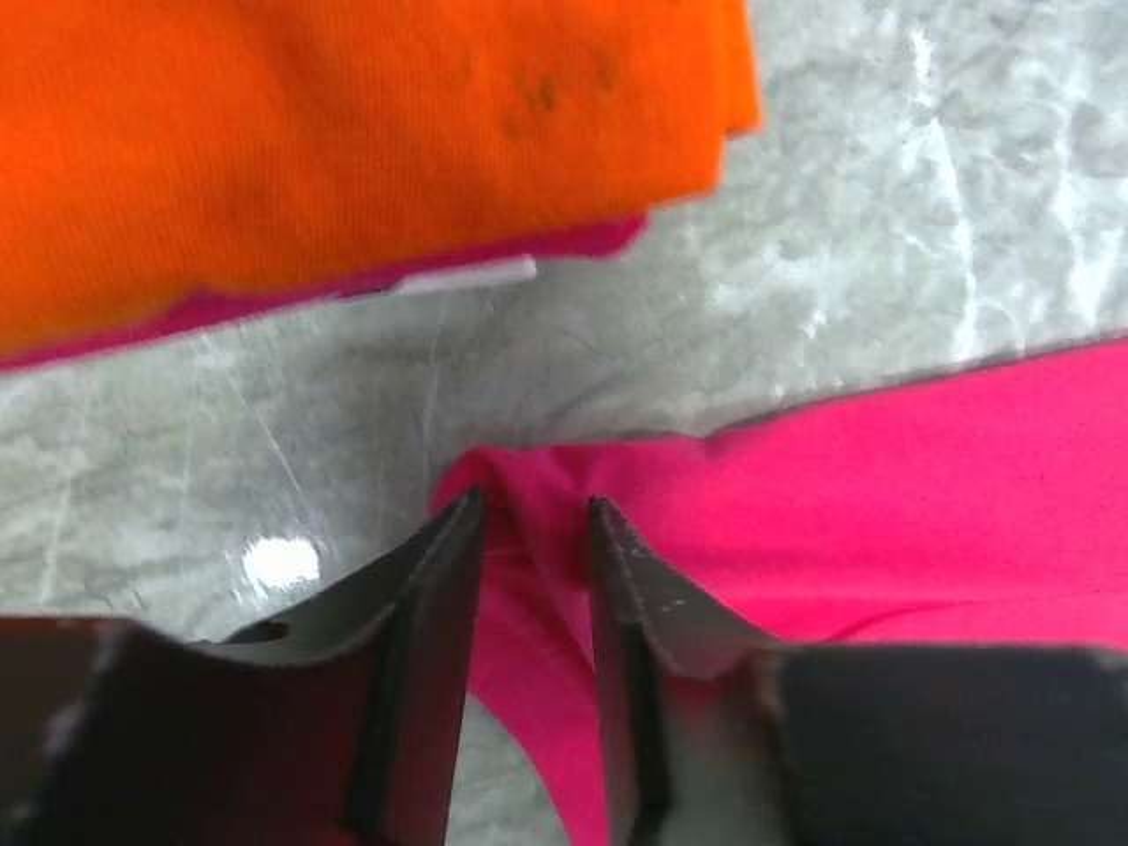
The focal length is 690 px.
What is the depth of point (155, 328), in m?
0.077
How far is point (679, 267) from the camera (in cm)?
15.9
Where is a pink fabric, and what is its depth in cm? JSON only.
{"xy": [601, 238], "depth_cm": 10.0}
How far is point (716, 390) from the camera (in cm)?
16.8
